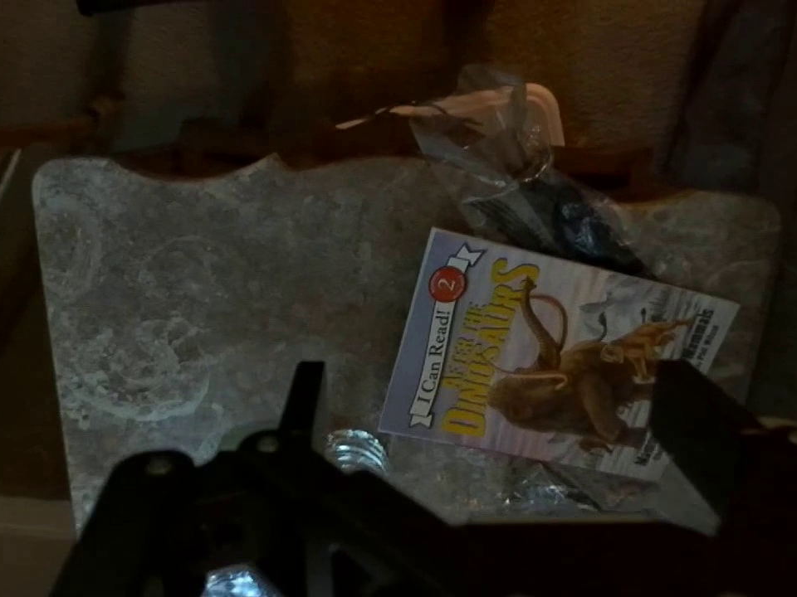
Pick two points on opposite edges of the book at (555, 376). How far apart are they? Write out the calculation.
True size ≈ 15.3 cm
Endpoints: (535, 459), (583, 264)
Size in pixels = √((583 − 535)² + (459 − 264)²) = 201 px
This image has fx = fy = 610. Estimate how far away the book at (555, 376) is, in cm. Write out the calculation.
Distance = focal length × true size / size in pixels = 610 × 15.3 / 201 = 46.4 cm
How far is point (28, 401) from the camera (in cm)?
113.8
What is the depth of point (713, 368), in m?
0.447
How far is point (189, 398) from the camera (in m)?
0.488
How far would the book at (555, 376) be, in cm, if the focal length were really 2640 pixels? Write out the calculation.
Distance = focal length × true size / size in pixels = 2640 × 15.3 / 201 = 201.0 cm
